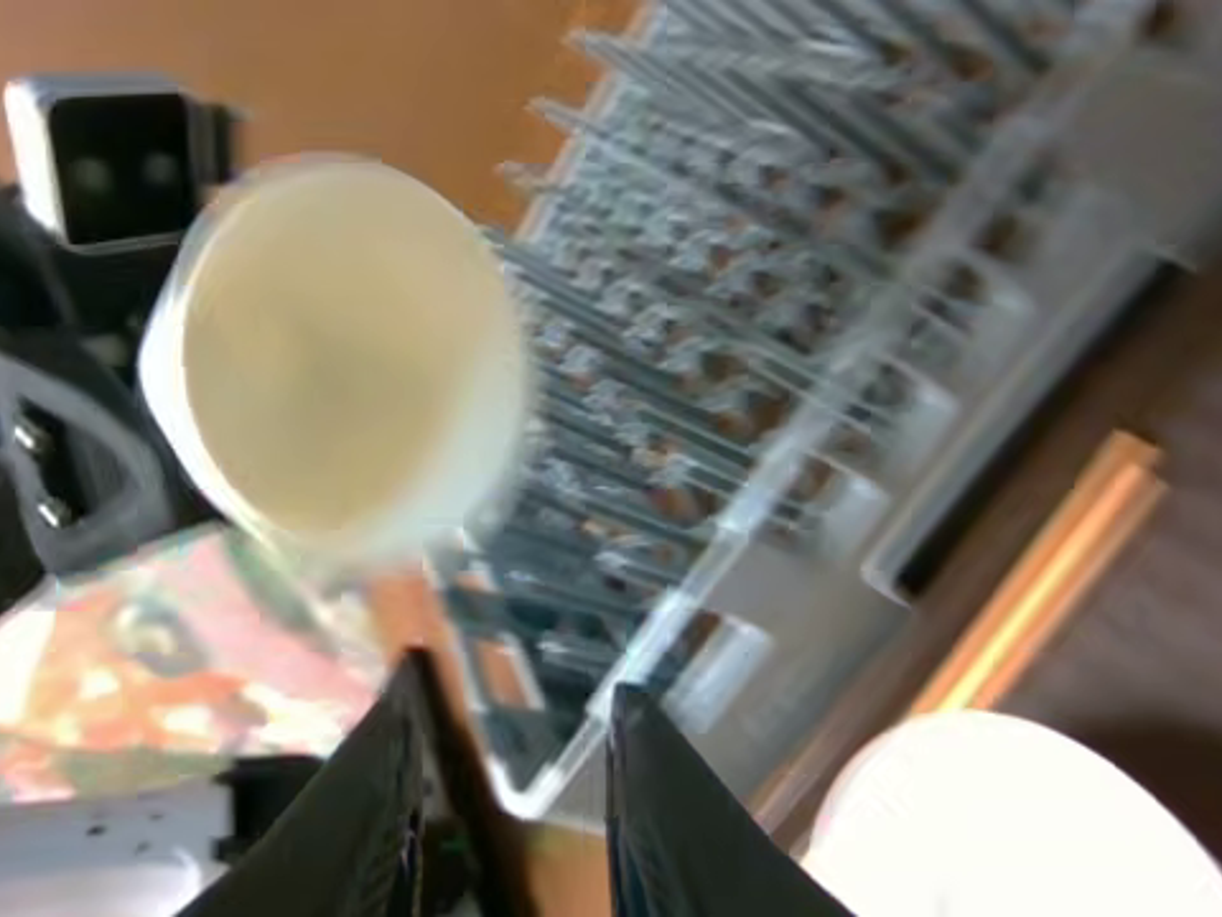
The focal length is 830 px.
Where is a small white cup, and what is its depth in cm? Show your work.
Position in the image: (337, 378)
Edge pixels: (179, 454), (498, 268)
Span in pixels = sqrt((498 - 179)^2 + (454 - 268)^2) = 369 px
Real span ≈ 6.7 cm
Distance = focal length * real span / span in pixels = 830 * 6.7 / 369 = 15.1 cm
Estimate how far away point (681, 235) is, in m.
0.53
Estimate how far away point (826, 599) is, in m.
0.32
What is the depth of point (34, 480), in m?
0.20
